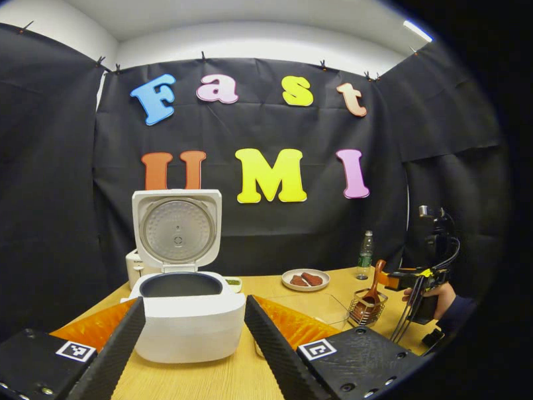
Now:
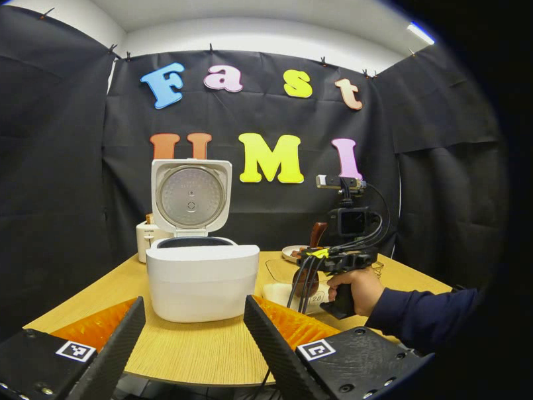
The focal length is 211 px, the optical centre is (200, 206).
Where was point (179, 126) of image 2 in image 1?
[172, 144]
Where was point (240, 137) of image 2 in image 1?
[237, 153]
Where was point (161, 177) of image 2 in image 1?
[144, 212]
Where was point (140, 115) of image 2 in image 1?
[131, 133]
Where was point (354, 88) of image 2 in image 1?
[357, 93]
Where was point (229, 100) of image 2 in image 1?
[224, 112]
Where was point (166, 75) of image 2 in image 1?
[156, 88]
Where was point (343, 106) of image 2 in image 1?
[347, 113]
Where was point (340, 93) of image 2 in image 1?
[343, 99]
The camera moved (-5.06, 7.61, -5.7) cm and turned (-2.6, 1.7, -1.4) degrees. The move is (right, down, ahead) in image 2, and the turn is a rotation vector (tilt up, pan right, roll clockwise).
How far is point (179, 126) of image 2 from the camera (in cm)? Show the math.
Match in image 1: (172, 144)
Lens distortion: too large to triangulate
Depth by eye ≈ 100.2 cm
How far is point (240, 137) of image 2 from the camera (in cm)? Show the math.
Match in image 1: (237, 153)
Lens distortion: too large to triangulate
Depth by eye ≈ 99.0 cm
